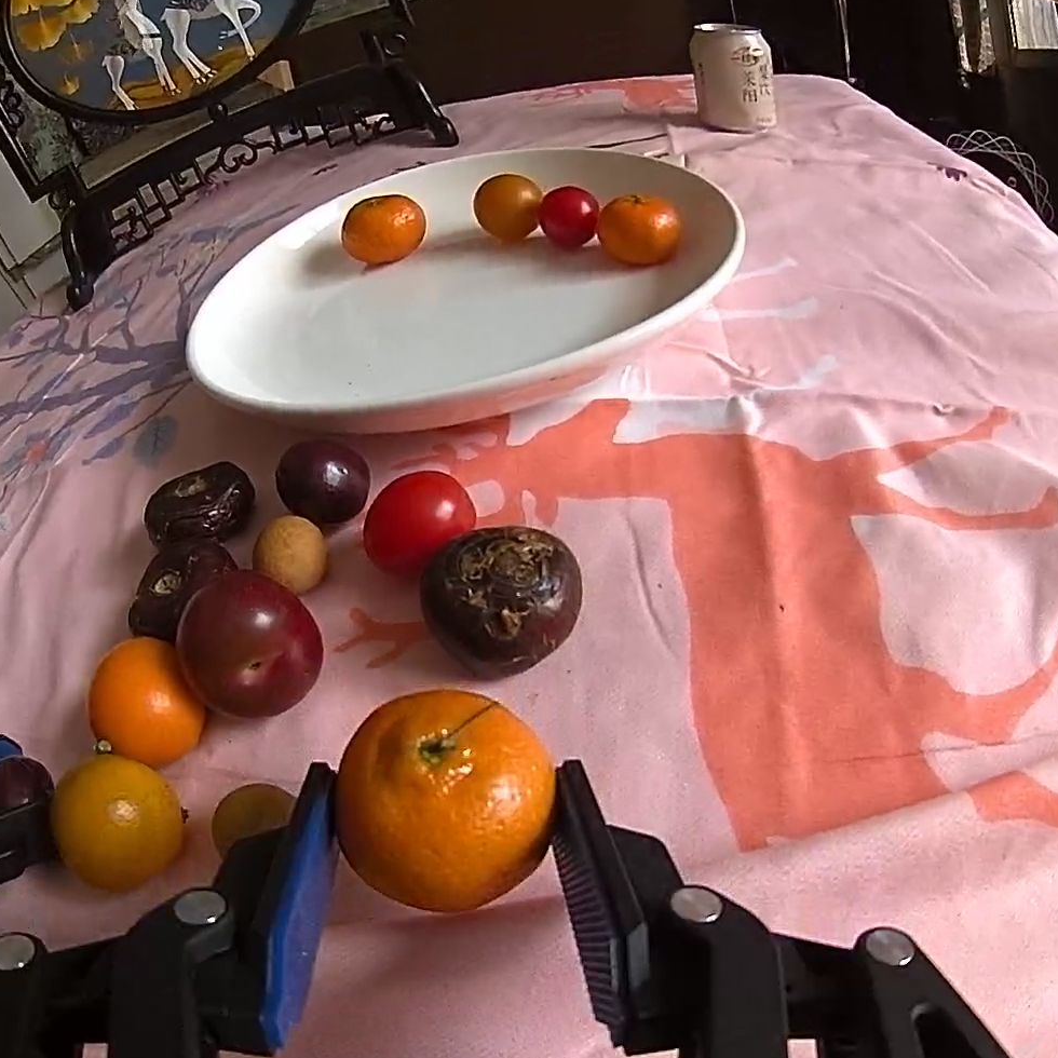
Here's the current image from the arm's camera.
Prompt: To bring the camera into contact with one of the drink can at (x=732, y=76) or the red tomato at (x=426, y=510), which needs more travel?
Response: the drink can

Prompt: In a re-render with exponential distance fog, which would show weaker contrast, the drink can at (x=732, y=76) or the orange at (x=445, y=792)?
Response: the drink can

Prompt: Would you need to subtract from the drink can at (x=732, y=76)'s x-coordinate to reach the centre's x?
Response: yes

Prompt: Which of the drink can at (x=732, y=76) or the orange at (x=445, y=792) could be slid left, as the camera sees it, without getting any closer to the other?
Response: the orange

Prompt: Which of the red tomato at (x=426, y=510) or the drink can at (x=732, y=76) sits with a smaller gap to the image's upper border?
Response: the drink can

